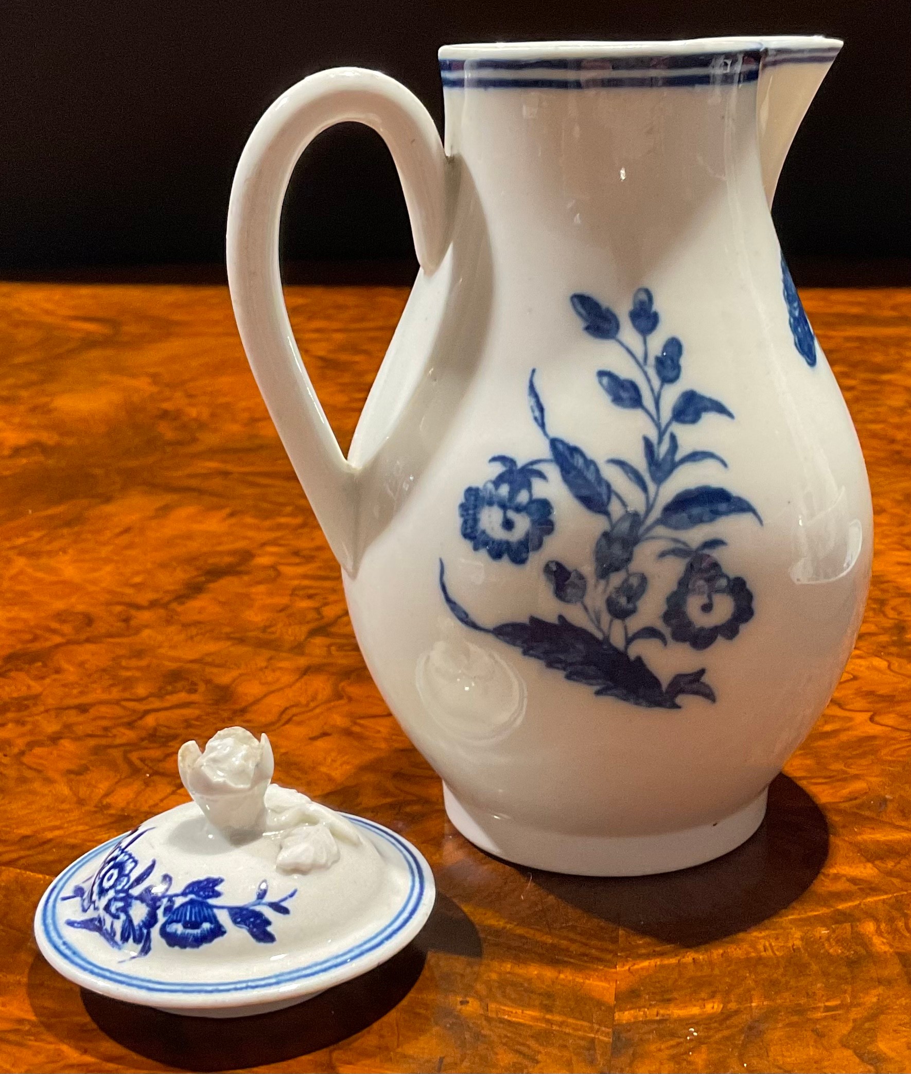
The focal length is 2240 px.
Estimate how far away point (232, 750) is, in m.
0.274
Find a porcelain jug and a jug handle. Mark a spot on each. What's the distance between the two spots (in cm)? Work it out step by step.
Porcelain jug: pixel (582, 437), depth ~ 27.9 cm
Jug handle: pixel (265, 269), depth ~ 28.5 cm
Difference across the image ~ 4.5 cm
Depth difference = 28.5 - 27.9 = 0.6 cm
Straight-line distance = sqrt(difference across the image**2 + depth difference**2) = sqrt(4.5**2 + 0.6**2) = 4.5 cm
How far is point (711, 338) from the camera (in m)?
0.281
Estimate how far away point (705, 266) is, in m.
0.282
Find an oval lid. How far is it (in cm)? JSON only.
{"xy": [235, 895], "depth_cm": 26.9}
